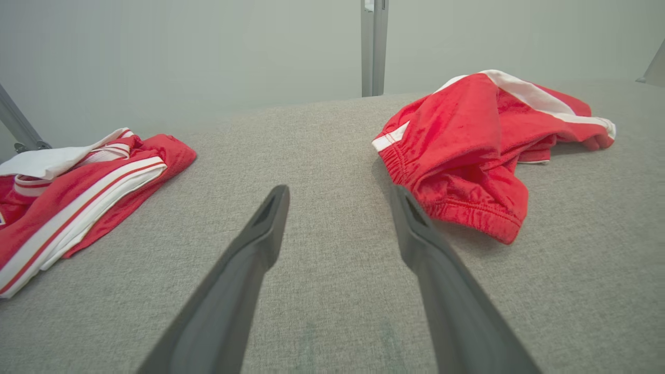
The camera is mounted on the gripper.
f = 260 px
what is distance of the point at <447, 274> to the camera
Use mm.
67mm
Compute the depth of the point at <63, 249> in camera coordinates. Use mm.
203mm
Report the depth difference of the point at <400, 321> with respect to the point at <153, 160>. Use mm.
-102mm
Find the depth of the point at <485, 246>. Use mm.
188mm
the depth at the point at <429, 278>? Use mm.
72mm
